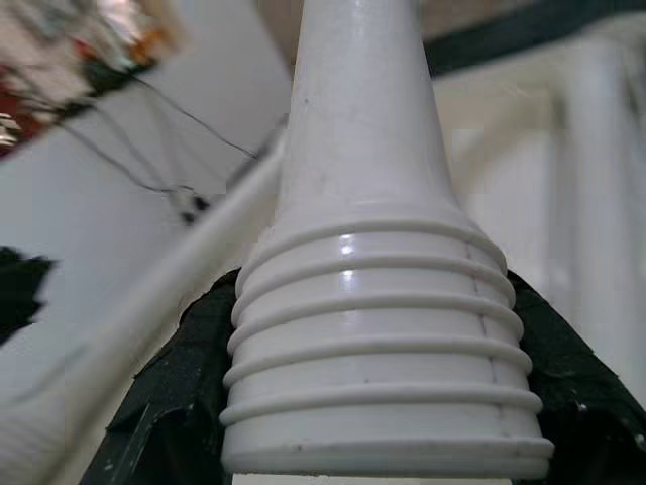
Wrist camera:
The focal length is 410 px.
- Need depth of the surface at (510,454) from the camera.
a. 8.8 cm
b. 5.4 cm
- b
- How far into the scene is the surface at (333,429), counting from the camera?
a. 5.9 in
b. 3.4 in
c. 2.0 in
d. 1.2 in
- c
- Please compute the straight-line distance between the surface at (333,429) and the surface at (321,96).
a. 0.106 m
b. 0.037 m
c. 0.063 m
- c
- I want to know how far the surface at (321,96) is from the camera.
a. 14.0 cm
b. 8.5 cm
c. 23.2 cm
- b
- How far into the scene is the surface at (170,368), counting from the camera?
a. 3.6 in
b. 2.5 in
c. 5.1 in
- b
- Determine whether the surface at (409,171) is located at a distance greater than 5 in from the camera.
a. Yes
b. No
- b
